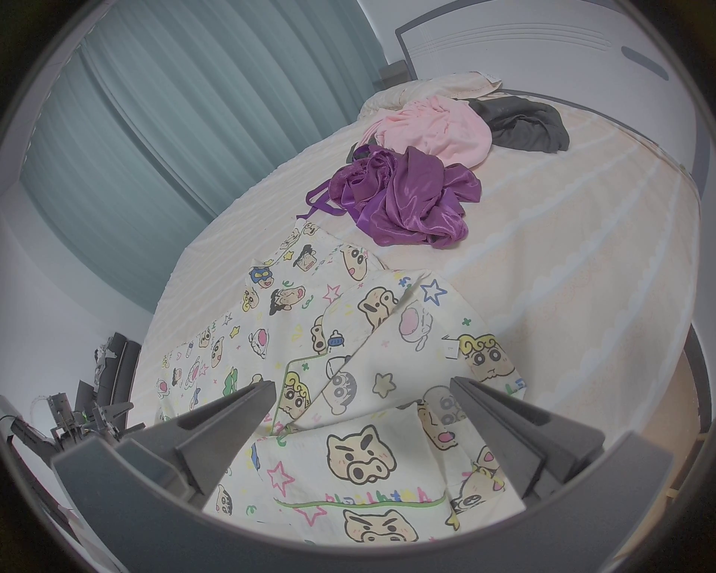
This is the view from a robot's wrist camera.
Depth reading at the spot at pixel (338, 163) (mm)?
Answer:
The camera is 519 millimeters from the spot at pixel (338, 163).
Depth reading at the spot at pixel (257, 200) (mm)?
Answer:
The camera is 710 millimeters from the spot at pixel (257, 200).
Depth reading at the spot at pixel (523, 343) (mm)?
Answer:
The camera is 121 millimeters from the spot at pixel (523, 343).
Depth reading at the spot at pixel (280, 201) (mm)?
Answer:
The camera is 541 millimeters from the spot at pixel (280, 201).
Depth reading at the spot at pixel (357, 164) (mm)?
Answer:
The camera is 299 millimeters from the spot at pixel (357, 164).
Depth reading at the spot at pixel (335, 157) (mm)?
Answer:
The camera is 567 millimeters from the spot at pixel (335, 157).
